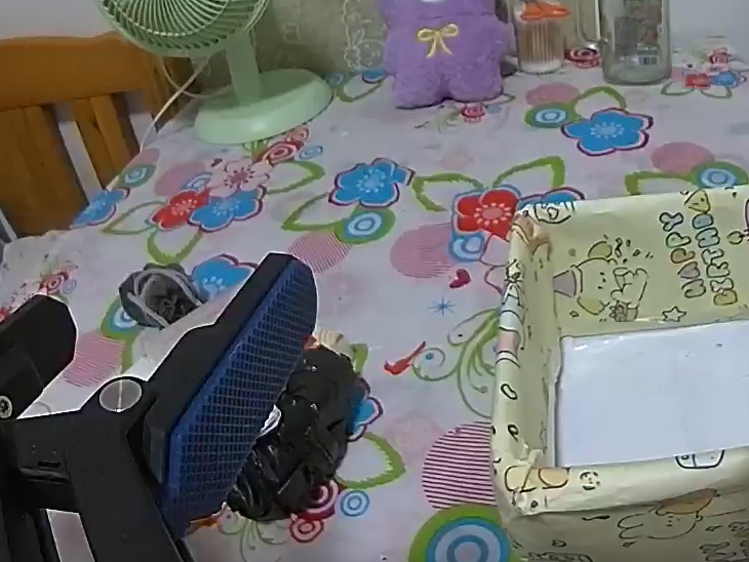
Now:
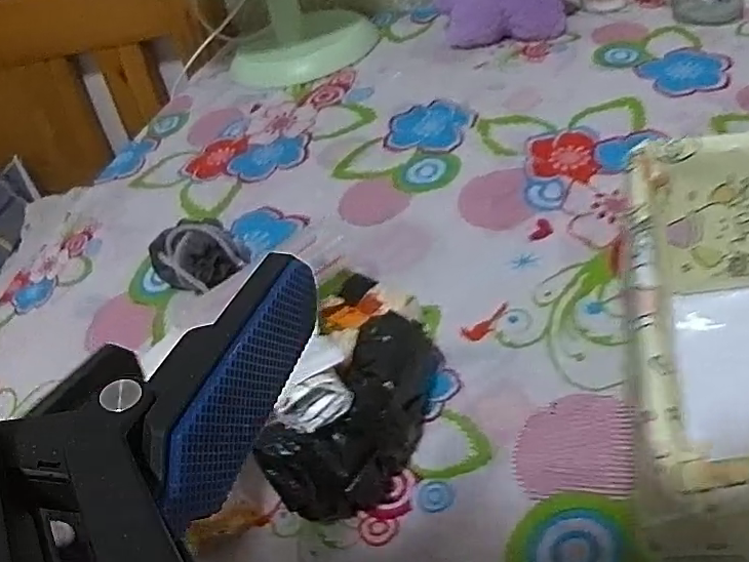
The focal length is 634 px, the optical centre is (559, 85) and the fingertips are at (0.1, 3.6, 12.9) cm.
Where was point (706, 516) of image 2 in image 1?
[534, 515]
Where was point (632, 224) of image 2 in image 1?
[509, 276]
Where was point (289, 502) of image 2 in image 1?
[232, 504]
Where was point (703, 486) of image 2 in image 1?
[525, 487]
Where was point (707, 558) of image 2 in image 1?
[557, 557]
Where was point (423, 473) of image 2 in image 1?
[345, 483]
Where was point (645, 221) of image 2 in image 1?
[516, 274]
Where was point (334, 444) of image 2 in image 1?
[269, 455]
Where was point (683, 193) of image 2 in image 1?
[564, 250]
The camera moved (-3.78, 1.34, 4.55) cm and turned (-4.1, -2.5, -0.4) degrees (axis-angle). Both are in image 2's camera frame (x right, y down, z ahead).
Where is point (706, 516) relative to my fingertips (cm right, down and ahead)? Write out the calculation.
In image 1: (534, 515)
Lens distortion: too large to triangulate
Depth by eye ≈ 12.7 cm
Right of the camera ≈ 3.6 cm
Down from the camera ≈ 10.7 cm
Offset = (right, down, depth) − fingertips = (3.6, 10.7, 12.7) − (0.1, 3.6, 12.9) = (3.5, 7.1, -0.2) cm
Would closing now pinch that exact spot? no
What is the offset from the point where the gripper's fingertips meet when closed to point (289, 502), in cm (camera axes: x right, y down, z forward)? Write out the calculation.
In image 1: (232, 504)
Lens distortion: too large to triangulate
Depth by eye ≈ 19.1 cm
Right of the camera ≈ -10.5 cm
Down from the camera ≈ 16.3 cm
Offset = (right, down, depth) − fingertips = (-10.5, 16.3, 19.1) − (0.1, 3.6, 12.9) = (-10.6, 12.7, 6.2) cm
Would closing now pinch that exact spot? no
